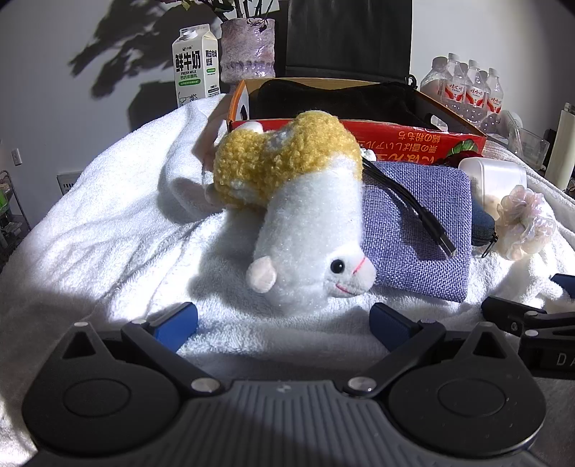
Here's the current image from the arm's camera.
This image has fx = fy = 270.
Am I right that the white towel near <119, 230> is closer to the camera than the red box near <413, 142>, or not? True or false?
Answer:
true
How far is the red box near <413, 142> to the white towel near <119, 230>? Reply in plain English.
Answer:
Best guess: 31.7 centimeters.
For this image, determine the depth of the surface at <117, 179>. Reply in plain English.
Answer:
Estimated at 25.6 centimeters.
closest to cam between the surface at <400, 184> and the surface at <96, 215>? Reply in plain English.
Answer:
I'd say the surface at <400, 184>.
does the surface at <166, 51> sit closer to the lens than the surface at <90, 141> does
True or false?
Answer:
true
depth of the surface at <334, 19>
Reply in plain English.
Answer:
I'd estimate 38.8 centimeters.
